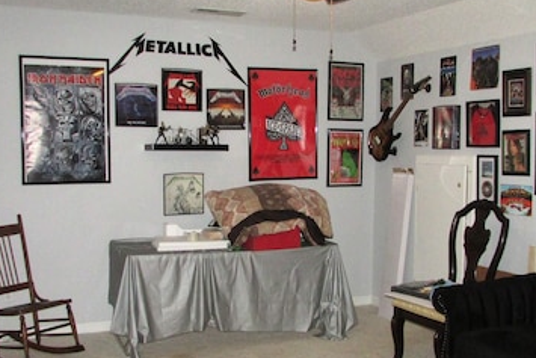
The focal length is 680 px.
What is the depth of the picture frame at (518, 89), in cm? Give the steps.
Opposite edges: (516, 69), (516, 117)
Actual size ~ 35.8 cm
Apparent size = 117 - 69 = 48 px
Depth = focal length * actual size / apparent size = 680 * 35.8 / 48 = 507.2 cm
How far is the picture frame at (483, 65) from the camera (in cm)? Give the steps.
Opposite edges: (485, 46), (484, 89)
Actual size ~ 34.1 cm
Apparent size = sqrt((485 - 484)**2 + (89 - 46)**2) = 43 px
Depth = focal length * actual size / apparent size = 680 * 34.1 / 43 = 539.3 cm
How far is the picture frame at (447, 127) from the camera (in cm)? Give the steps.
Opposite edges: (446, 104), (446, 149)
Actual size ~ 38.2 cm
Apparent size = 149 - 104 = 45 px
Depth = focal length * actual size / apparent size = 680 * 38.2 / 45 = 577.2 cm
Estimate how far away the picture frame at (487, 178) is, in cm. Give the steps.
Opposite edges: (487, 155), (487, 200)
Actual size ~ 35.5 cm
Apparent size = 200 - 155 = 45 px
Depth = focal length * actual size / apparent size = 680 * 35.5 / 45 = 536.4 cm
